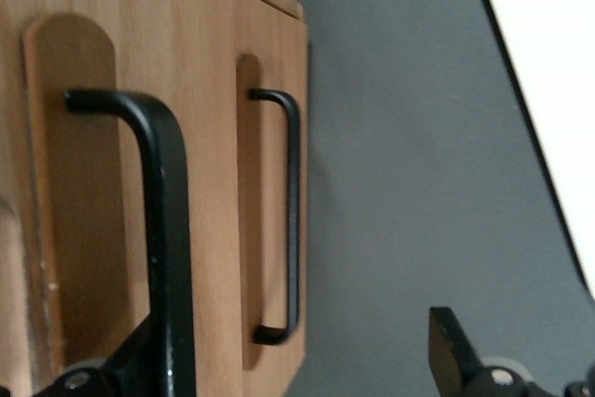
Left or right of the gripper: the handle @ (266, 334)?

left

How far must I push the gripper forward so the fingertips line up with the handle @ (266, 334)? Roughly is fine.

12 cm

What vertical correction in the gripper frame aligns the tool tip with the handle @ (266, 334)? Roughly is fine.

7 cm down

